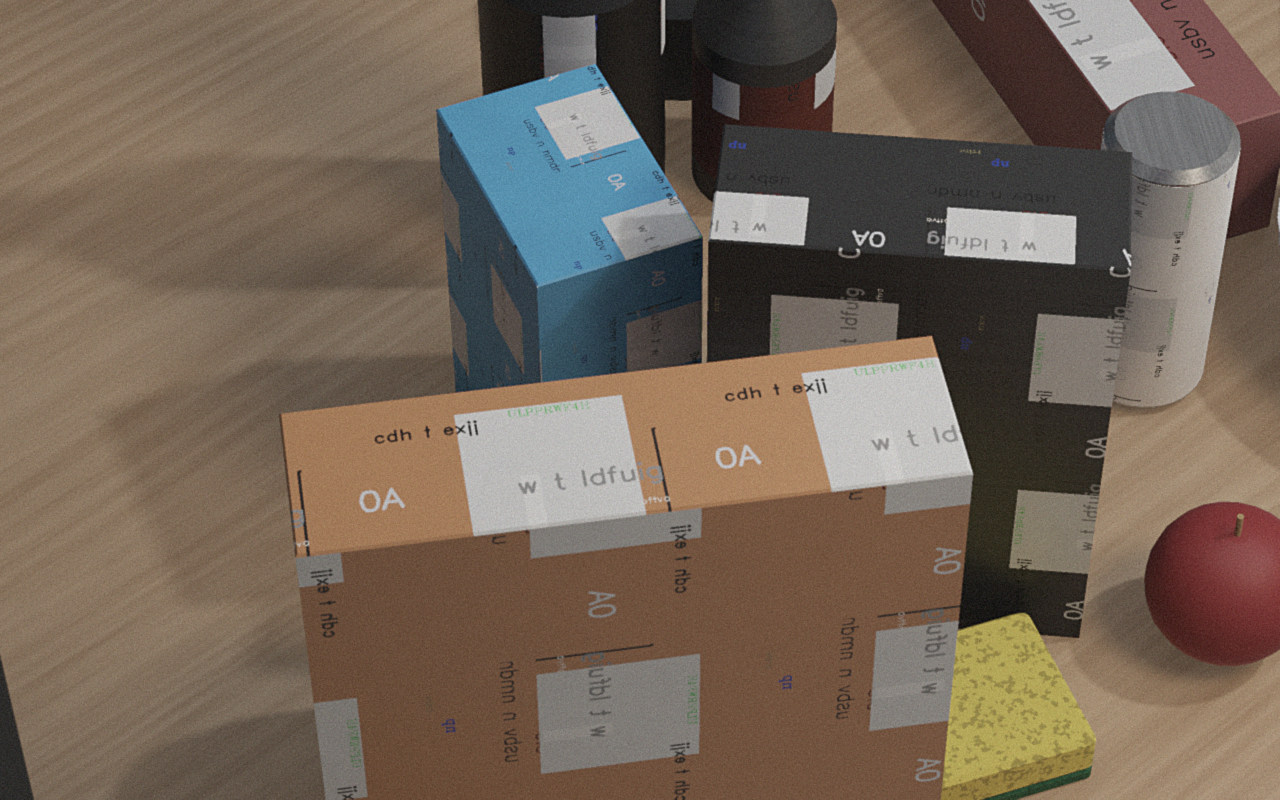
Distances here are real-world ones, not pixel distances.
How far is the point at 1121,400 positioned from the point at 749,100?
7.87 inches

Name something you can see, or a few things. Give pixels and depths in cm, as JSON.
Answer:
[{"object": "box", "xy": [562, 239], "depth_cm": 124.2}]

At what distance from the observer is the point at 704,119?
1453mm

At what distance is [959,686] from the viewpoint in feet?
4.17

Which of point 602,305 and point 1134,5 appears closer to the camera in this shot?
point 602,305

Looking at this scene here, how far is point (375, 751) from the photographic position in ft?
3.45

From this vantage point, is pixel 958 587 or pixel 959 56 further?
pixel 959 56

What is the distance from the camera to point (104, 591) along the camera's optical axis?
1.34 m

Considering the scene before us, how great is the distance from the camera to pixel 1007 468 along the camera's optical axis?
49.18 inches

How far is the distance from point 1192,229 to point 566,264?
0.26 m

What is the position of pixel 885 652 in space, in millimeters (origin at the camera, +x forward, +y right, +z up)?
(1056, 76, -78)

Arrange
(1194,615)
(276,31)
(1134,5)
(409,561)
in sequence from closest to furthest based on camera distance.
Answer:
1. (409,561)
2. (1194,615)
3. (1134,5)
4. (276,31)

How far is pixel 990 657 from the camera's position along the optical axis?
4.202 ft

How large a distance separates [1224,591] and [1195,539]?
0.078ft

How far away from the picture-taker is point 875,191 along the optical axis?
1195 mm

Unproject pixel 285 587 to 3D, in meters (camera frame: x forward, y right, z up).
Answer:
(1.338, -0.139, -0.074)

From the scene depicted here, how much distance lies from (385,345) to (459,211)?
0.14 m

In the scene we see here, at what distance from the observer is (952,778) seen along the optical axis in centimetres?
124.3
